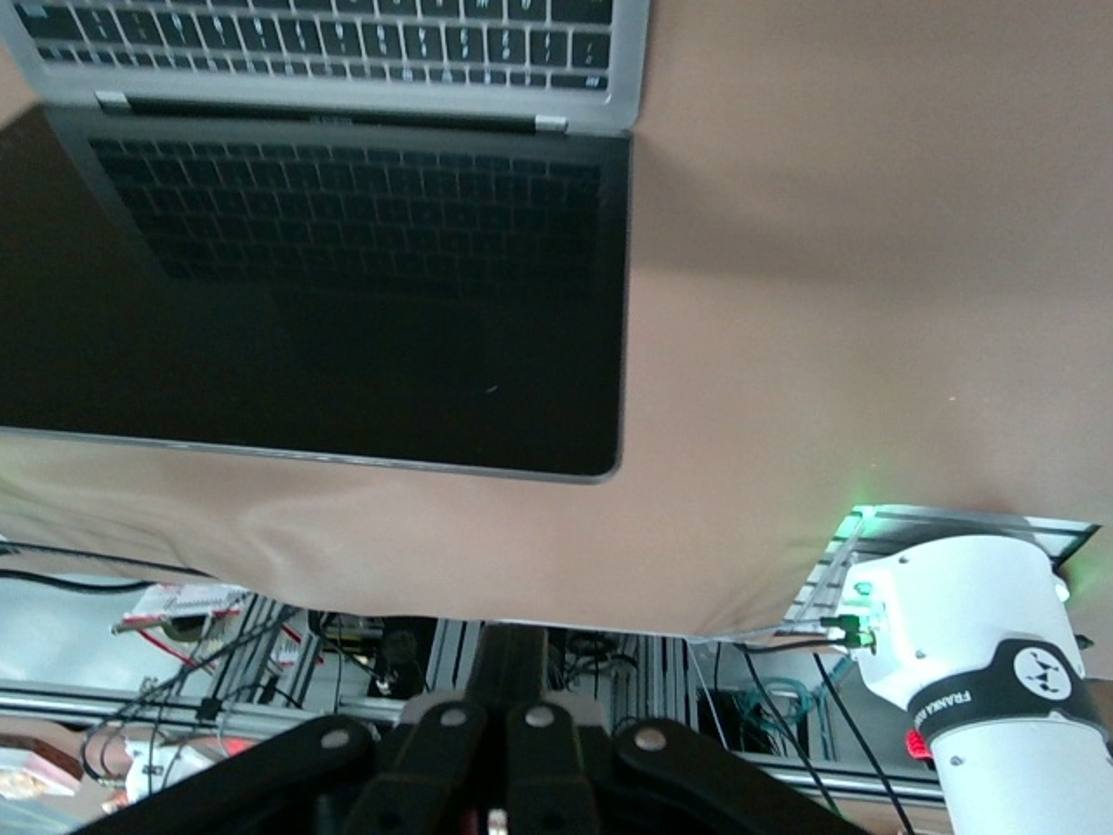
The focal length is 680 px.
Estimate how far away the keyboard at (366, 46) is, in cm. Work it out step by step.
Physical size ≈ 26.8 cm
Endpoints: (37, 46), (609, 46)
Size in the image = 609 - 37 = 572 px
Depth = focal length * physical size / size in the image = 680 * 26.8 / 572 = 31.9 cm
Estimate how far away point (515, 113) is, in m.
0.322
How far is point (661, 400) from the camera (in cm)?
46.9
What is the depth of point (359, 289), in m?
0.248
